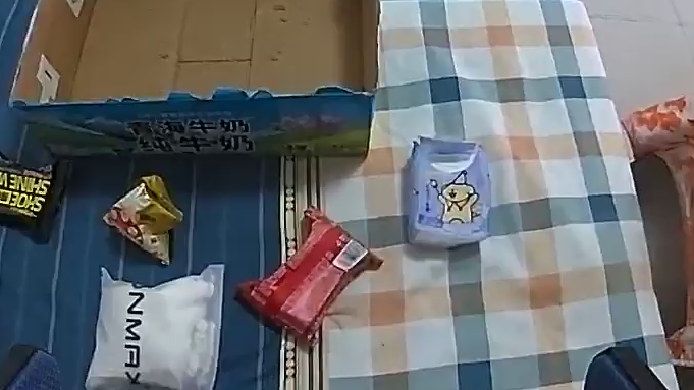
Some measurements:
Would someone who claims the white pack at [156, 336] lies left of the image centre be mistaken?
1. yes
2. no
2

From the camera's view, a person staring at the pale blue tissue pack at [449, 191] hears 'look at the yellow snack pack at [146, 217]'. Which way do they turn, left or right?
1. left
2. right
1

Would a block dropped immediately to the image-left of the pale blue tissue pack at [449, 191] crowd the space between the pale blue tissue pack at [449, 191] and the black wipes pack at [8, 191]?
1. yes
2. no
1

Cropping away the half of the image without the part of the empty cardboard box at [215, 13], which half would be kept, right or left?
1. left
2. right
1

To line the white pack at [156, 336] up vertically with the black wipes pack at [8, 191] in the picture, must the white pack at [156, 336] slide to the left?
1. yes
2. no
1

In the image, which direction should the yellow snack pack at [146, 217] be nudged to increase its distance from the red pack at [307, 283], left or right?
1. left
2. right
1

